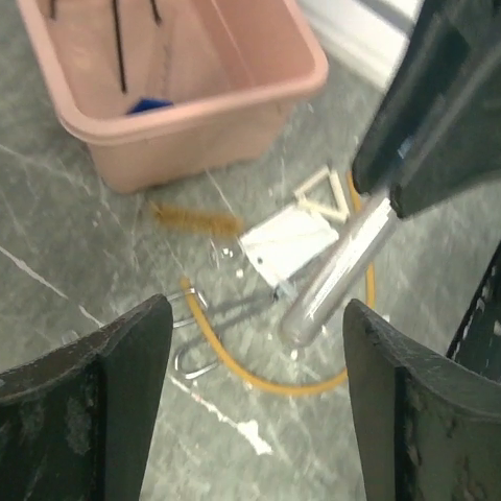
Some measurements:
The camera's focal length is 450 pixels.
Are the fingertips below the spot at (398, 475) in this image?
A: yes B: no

B

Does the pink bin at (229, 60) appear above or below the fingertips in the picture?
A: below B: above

B

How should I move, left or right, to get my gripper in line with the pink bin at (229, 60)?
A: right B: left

B

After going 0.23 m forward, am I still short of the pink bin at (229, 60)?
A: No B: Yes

B

